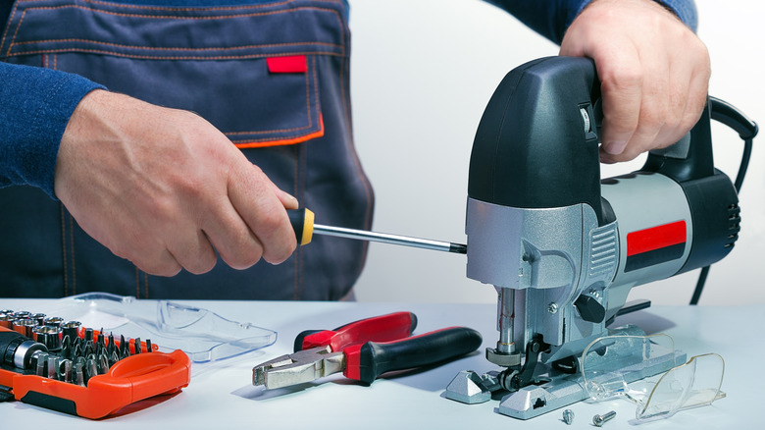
Question: how wide would u say the pliers is
I need it in millimeters. No need to be exact.
Answer: 46

Question: How far should the jaws open to grab the black plastic housing at (540, 137)? I need it in millimeters. No need to be exact.
Answer: 81

